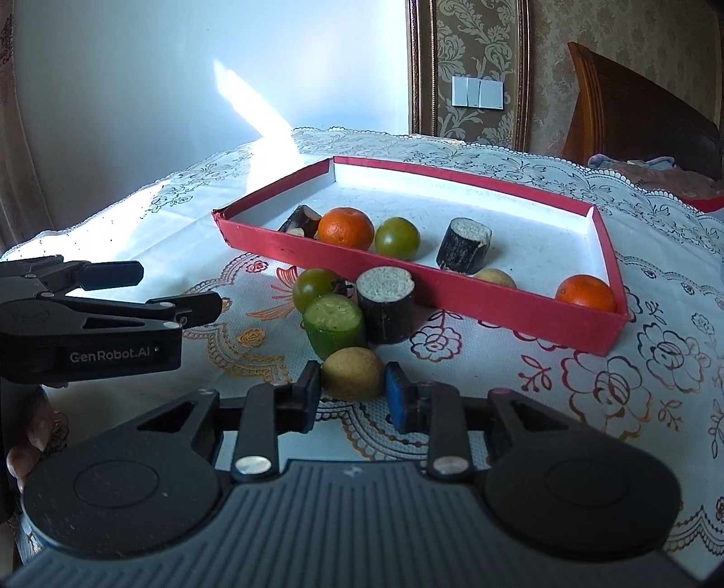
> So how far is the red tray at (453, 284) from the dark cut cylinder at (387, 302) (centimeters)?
Close to 4.5 cm.
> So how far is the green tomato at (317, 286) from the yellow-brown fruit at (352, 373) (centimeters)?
Close to 7.6 cm.
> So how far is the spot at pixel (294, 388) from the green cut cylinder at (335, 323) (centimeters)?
Close to 7.0 cm.
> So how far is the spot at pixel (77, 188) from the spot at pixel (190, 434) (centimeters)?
Close to 115.1 cm.
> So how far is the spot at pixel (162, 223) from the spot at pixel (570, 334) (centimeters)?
Close to 42.2 cm.
